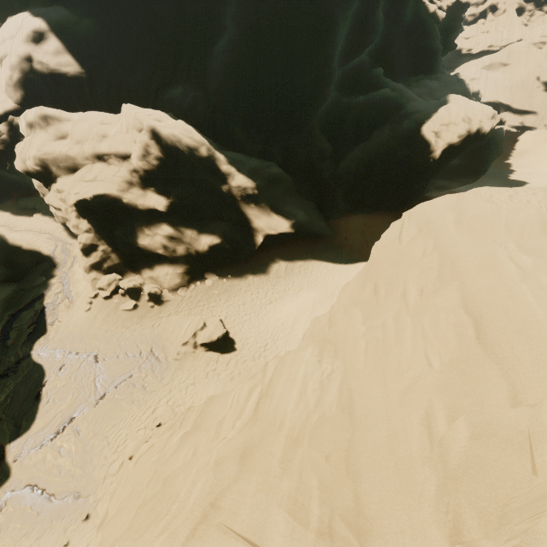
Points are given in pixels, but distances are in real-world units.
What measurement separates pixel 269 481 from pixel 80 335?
18.0 metres

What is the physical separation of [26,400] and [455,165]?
40936 mm

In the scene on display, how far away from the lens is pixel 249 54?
26.8 m

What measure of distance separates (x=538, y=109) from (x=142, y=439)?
74489 mm

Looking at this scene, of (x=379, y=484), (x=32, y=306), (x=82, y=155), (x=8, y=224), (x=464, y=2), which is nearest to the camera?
(x=379, y=484)

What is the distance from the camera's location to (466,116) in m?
26.3

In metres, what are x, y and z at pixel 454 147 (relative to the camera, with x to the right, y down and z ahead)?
(17.88, -12.47, 27.05)

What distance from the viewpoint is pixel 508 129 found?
5303cm

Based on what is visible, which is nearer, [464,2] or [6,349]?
[6,349]

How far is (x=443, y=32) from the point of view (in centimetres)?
4606

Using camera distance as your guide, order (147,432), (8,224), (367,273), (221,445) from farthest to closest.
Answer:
(8,224), (147,432), (367,273), (221,445)

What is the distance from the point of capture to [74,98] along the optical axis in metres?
28.2

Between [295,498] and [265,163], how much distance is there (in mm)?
28507

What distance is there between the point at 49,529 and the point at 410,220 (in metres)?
19.6

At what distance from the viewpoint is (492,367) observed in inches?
258

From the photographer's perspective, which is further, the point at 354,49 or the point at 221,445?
the point at 354,49

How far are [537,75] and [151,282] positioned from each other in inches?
2877

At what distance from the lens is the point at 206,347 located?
17.4 metres

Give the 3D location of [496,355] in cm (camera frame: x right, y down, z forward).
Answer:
(540, 198, 663)

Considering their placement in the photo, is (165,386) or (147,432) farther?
(165,386)

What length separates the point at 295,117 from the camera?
30906 millimetres

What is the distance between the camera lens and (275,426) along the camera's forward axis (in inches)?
340

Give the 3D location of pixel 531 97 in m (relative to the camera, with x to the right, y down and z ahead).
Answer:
(47.32, -32.41, 50.22)
